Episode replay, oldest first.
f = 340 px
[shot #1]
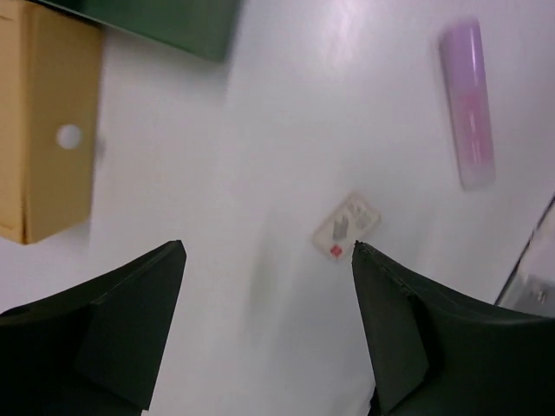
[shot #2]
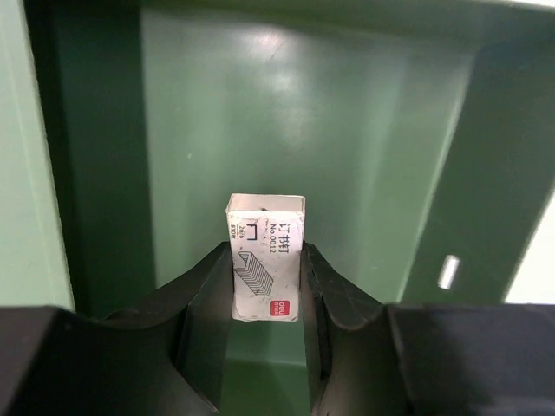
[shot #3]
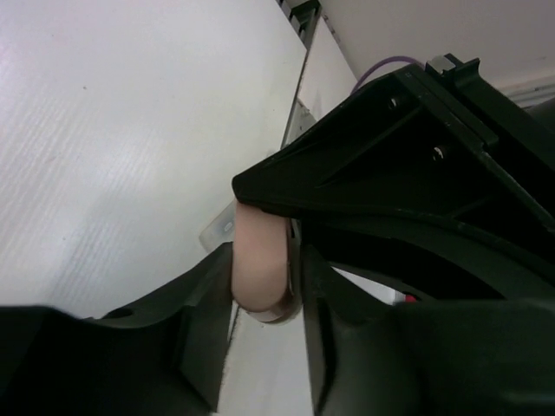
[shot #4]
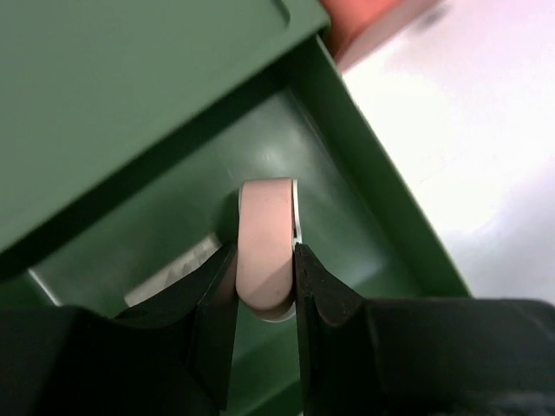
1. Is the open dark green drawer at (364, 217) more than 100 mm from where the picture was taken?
Yes.
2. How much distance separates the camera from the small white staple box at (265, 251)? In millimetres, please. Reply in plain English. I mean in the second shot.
Measured from the camera, the small white staple box at (265, 251) is 133 mm away.
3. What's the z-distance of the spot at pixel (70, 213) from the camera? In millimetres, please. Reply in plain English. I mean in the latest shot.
Along the camera's viewing axis, the spot at pixel (70, 213) is 175 mm out.
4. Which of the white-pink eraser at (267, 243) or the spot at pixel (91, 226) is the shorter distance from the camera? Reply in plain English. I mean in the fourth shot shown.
Of the white-pink eraser at (267, 243) and the spot at pixel (91, 226), nearest the camera position is the white-pink eraser at (267, 243).
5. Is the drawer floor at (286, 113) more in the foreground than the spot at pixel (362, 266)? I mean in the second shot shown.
Yes.
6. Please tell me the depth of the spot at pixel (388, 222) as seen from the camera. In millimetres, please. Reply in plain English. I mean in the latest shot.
From the lens, the spot at pixel (388, 222) is about 180 mm away.
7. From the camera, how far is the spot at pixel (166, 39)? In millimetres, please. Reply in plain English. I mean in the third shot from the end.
The spot at pixel (166, 39) sits 143 mm from the camera.
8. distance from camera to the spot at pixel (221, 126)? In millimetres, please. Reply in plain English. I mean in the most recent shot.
The spot at pixel (221, 126) lies at roughly 188 mm from the camera.
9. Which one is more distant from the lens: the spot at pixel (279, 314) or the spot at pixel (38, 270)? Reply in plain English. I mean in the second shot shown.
Of the two, the spot at pixel (279, 314) and the spot at pixel (38, 270), the farther is the spot at pixel (279, 314).
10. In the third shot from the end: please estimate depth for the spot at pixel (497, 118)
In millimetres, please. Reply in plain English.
The spot at pixel (497, 118) appears at a camera distance of 125 mm.
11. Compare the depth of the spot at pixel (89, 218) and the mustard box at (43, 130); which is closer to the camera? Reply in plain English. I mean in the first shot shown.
In the comparison between the spot at pixel (89, 218) and the mustard box at (43, 130), the closer to the camera is the mustard box at (43, 130).
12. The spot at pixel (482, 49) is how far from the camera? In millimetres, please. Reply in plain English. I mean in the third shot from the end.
The spot at pixel (482, 49) sits 138 mm from the camera.
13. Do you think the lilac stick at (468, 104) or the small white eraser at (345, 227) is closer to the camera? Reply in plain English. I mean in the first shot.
Of the two, the lilac stick at (468, 104) and the small white eraser at (345, 227), the one nearest the camera is the lilac stick.
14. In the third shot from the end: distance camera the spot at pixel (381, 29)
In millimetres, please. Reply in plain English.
The distance between the lens and the spot at pixel (381, 29) is 137 mm.
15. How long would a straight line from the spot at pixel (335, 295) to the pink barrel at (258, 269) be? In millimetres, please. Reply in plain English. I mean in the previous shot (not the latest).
From the spot at pixel (335, 295) to the pink barrel at (258, 269) it is 46 mm.
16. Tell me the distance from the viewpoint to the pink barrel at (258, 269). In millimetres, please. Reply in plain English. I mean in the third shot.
The camera's distance to the pink barrel at (258, 269) comes out to 127 mm.
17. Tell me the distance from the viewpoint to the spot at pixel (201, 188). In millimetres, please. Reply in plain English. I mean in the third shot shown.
Relative to the camera, the spot at pixel (201, 188) sits at a depth of 354 mm.
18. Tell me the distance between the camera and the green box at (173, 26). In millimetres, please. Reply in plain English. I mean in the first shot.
The estimated depth of the green box at (173, 26) from the camera is 280 mm.
